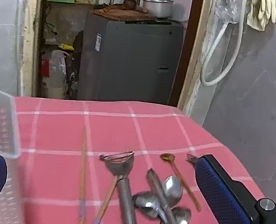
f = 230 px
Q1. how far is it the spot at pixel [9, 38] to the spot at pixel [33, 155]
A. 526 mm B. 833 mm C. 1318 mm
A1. A

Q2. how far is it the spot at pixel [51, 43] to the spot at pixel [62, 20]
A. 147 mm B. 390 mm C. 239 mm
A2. C

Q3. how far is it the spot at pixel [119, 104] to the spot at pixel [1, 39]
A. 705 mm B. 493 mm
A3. B

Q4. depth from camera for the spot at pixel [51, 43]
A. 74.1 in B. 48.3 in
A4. A

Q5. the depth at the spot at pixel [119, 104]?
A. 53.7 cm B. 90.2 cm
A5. A

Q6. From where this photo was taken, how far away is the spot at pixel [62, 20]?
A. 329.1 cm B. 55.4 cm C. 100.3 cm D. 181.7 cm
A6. D

